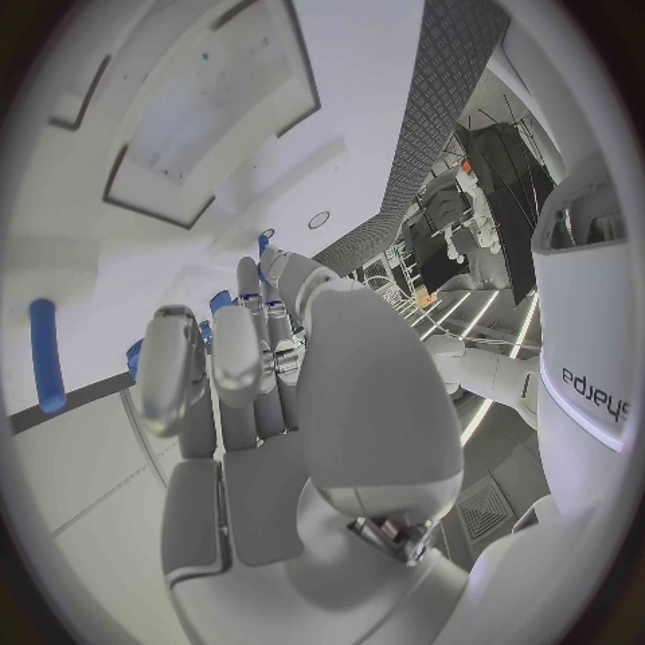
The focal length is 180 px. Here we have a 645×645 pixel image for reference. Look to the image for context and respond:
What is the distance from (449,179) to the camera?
1.057 metres

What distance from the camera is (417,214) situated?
1.716m

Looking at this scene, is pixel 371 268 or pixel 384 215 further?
pixel 371 268

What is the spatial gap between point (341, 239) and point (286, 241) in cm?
12.5

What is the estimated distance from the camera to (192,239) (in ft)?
0.304

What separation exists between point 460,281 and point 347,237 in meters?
3.517

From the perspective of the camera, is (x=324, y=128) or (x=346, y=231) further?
(x=346, y=231)

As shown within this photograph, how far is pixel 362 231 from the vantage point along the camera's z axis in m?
0.279

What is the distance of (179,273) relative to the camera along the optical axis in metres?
0.109

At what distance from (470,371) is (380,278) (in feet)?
7.163

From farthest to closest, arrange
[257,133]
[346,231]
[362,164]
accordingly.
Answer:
[346,231], [362,164], [257,133]

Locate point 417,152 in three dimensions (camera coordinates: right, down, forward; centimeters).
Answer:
(10.2, -13.7, 13.7)

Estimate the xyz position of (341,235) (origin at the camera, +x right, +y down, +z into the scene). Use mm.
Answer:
(34, -92, 233)

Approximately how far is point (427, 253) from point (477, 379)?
7.894 feet

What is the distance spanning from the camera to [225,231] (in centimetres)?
10.5

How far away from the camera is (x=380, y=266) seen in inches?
91.95

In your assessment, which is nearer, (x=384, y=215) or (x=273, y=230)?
(x=273, y=230)

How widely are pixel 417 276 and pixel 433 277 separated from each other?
395 millimetres

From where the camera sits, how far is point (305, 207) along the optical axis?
0.132 meters

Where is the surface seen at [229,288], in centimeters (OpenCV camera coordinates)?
(-9.2, -2.8, 17.8)

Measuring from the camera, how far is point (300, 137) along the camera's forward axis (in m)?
0.074

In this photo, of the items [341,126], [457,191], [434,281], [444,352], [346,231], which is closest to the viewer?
[341,126]

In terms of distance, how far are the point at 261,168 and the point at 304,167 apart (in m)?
0.028
